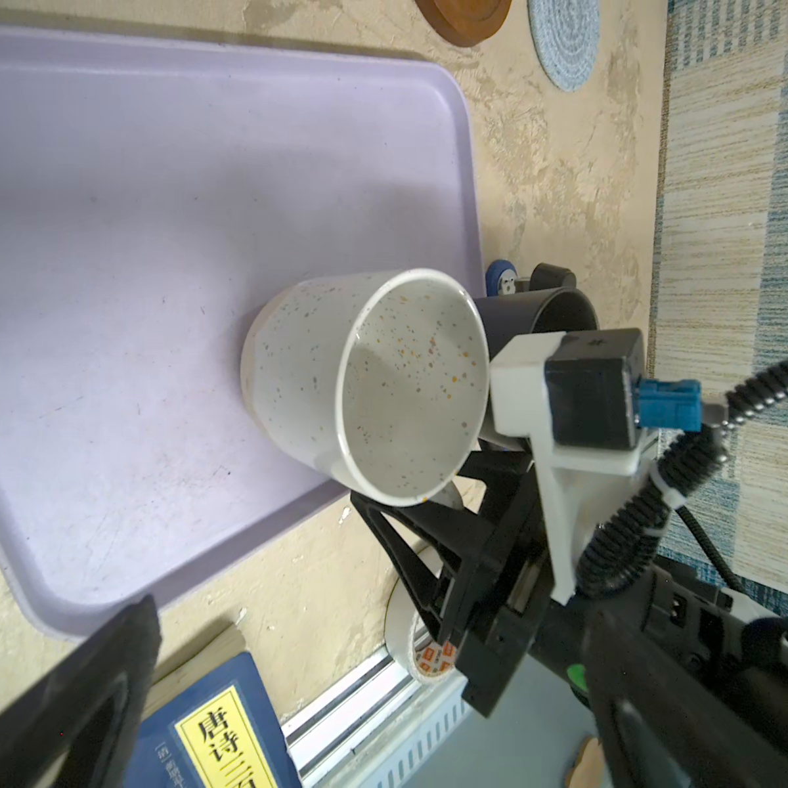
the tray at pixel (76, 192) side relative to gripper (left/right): left
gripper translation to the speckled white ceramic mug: left: 1.0cm, up: 1.1cm, forward: 7.6cm
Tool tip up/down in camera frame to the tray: up
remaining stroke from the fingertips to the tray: 12.8cm
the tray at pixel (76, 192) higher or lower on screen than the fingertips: higher
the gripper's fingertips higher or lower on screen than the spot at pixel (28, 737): higher
